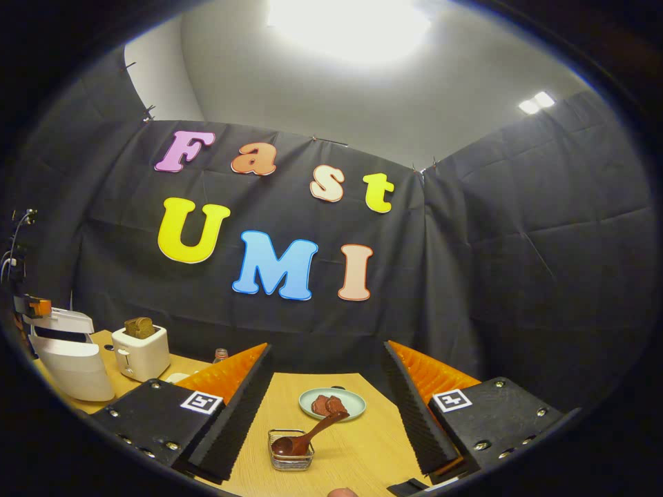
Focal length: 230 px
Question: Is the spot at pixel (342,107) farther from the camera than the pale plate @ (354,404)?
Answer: yes

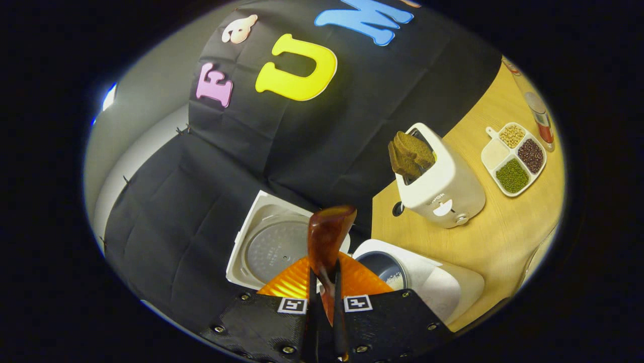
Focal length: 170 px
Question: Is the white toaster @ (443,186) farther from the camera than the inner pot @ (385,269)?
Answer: no

